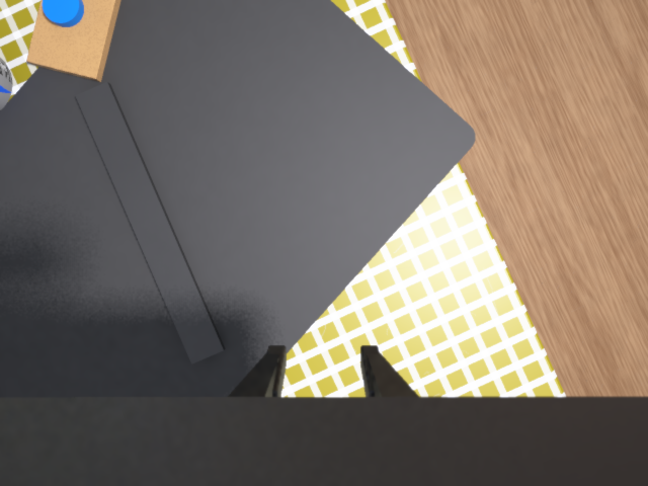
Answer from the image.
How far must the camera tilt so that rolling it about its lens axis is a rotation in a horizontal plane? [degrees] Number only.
1
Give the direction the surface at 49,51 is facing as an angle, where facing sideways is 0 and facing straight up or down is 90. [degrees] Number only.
90
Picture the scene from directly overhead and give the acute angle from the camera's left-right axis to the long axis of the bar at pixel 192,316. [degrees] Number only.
67
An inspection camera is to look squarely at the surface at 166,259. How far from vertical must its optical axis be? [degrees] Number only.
0
